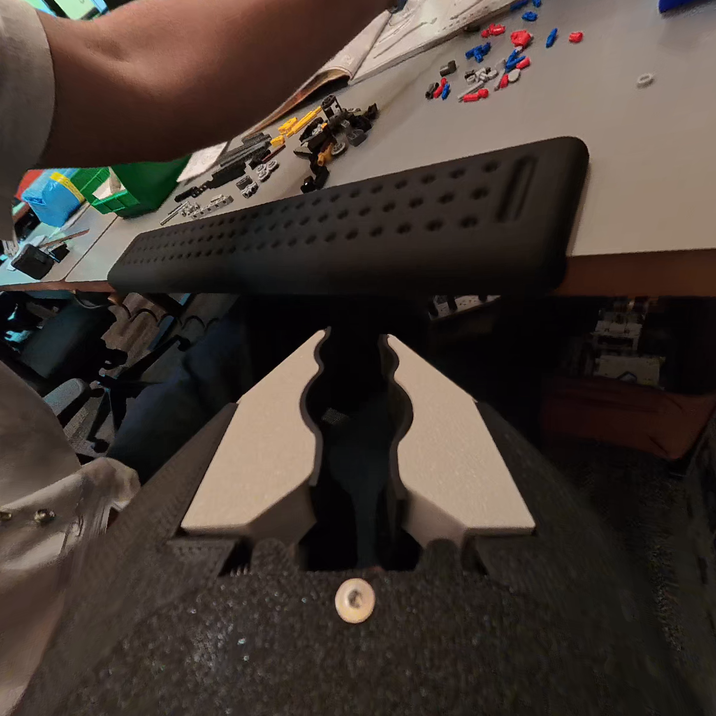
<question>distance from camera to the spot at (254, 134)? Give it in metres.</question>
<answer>About 0.598 metres.</answer>
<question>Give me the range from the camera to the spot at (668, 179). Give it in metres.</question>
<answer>The depth is 0.169 metres.</answer>
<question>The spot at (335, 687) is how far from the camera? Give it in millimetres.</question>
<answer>Approximately 40 millimetres.</answer>
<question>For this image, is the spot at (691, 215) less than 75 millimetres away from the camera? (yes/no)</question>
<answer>No.</answer>
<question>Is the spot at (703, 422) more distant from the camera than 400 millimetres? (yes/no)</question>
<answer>Yes.</answer>
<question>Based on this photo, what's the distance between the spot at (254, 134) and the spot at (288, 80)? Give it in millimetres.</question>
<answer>Roughly 348 millimetres in a straight line.</answer>
